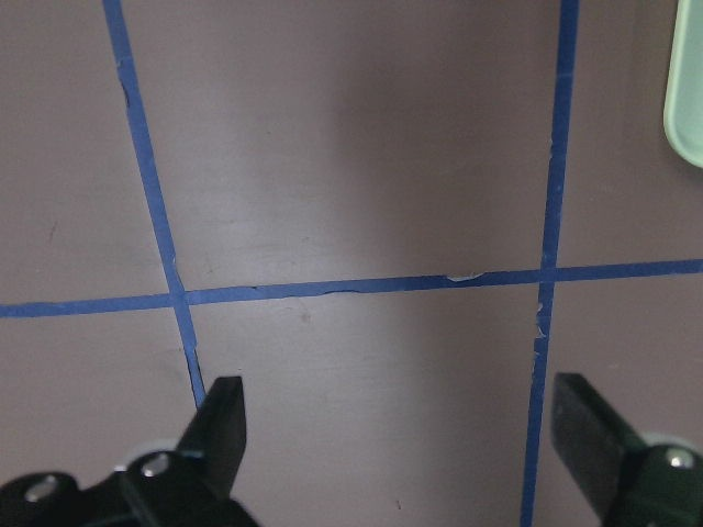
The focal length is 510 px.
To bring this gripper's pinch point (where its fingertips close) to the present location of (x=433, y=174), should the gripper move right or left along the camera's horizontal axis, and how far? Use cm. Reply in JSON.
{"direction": "right", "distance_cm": 3.2}

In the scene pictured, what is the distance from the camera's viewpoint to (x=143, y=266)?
1.079 feet

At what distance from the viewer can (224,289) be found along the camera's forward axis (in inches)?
13.17

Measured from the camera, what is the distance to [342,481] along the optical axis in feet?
1.301

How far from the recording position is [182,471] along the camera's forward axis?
98mm

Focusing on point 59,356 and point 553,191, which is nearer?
point 553,191

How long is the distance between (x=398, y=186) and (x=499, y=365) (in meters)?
0.147

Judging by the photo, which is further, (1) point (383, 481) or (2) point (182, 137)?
(1) point (383, 481)

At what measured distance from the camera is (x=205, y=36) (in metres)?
0.278

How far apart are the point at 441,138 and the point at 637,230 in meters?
0.138

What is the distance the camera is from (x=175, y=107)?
0.956 feet

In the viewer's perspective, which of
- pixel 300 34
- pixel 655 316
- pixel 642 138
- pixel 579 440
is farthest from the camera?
pixel 655 316

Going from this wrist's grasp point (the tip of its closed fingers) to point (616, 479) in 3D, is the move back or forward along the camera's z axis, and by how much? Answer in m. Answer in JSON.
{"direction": "back", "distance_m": 0.052}

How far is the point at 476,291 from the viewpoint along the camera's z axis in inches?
13.21

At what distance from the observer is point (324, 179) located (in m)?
0.307

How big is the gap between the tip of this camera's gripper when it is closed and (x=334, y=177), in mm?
175

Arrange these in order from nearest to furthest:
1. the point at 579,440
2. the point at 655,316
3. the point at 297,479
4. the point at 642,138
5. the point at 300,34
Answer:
1. the point at 579,440
2. the point at 300,34
3. the point at 642,138
4. the point at 655,316
5. the point at 297,479

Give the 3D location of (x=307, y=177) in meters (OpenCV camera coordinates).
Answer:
(-0.032, -0.050, 0.307)

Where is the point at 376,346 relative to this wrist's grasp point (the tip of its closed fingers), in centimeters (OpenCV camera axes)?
(-0.1, 1.9, 19.2)

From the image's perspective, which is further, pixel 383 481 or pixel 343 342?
pixel 383 481

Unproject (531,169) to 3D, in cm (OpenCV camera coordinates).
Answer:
(10.1, -5.5, 30.5)

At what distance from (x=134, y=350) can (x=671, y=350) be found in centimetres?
37.0

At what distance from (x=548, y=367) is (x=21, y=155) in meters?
0.362

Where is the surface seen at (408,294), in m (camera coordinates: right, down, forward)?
(0.031, 0.022, 0.336)

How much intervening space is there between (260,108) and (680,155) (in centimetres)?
24.6

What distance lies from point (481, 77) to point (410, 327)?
0.533ft

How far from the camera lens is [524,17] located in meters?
0.274
